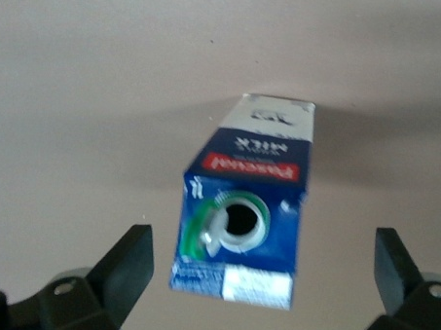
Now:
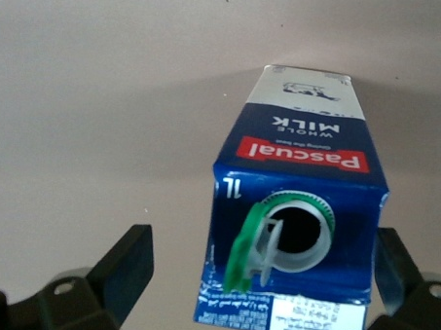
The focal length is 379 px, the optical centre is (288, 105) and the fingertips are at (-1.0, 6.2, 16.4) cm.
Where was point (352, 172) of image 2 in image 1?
[285, 180]
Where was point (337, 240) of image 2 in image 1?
[270, 228]
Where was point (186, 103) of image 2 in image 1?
[177, 125]
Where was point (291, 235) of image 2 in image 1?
[238, 224]
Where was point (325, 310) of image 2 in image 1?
[262, 280]
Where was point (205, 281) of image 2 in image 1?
[177, 257]
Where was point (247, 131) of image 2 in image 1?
[214, 149]
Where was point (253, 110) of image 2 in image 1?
[222, 133]
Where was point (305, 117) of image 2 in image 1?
[262, 138]
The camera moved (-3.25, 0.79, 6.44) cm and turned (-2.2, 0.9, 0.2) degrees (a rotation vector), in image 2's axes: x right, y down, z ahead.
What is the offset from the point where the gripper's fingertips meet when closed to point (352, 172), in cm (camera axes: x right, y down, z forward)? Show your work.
In image 1: (285, 180)
Lens distortion: small
With the camera's turn undone = (285, 180) rotated by (2.2, -0.9, -0.2) degrees = (279, 165)
Disparity in x = 279 − 352 = -73 px
Pixels from centre = 279 − 288 = -9 px
Depth = (focal length × move right − pixels from centre × move ahead) / disparity = (379 × (-3.25) − (-9) × 6.44) / (-73) = (-1231.75 − (-57.96)) / (-73) = -1173.79 / (-73) = 16.1 cm
Right of the camera = (x − centre x) × depth / focal length = (352 − 288) × 16.1 / 379 = 2.7 cm
Down from the camera = (y − centre y) × depth / focal length = (172 − 105) × 16.1 / 379 = 2.8 cm
Offset = (right, down, depth) − fingertips = (2.7, 2.8, 16.1) − (-1.0, 6.2, 16.4) = (3.7, -3.4, -0.3) cm
Between the fingers? no
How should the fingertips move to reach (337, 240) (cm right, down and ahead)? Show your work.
In image 1: (270, 228)
Lens distortion: small
With the camera's turn undone = (270, 228) rotated by (2.2, -0.9, -0.2) degrees = (265, 212)
Disparity in x = 265 − 337 = -72 px
Pixels from centre = 265 − 288 = -23 px
Depth = (focal length × move right − pixels from centre × move ahead) / disparity = (379 × (-3.25) − (-23) × 6.44) / (-72) = (-1231.75 − (-148.12)) / (-72) = -1083.63 / (-72) = 15.1 cm
Right of the camera = (x − centre x) × depth / focal length = (337 − 288) × 15.1 / 379 = 2.0 cm
Down from the camera = (y − centre y) × depth / focal length = (240 − 105) × 15.1 / 379 = 5.4 cm
Offset = (right, down, depth) − fingertips = (2.0, 5.4, 15.1) − (-1.0, 6.2, 16.4) = (3.0, -0.8, -1.3) cm
Between the fingers? maybe
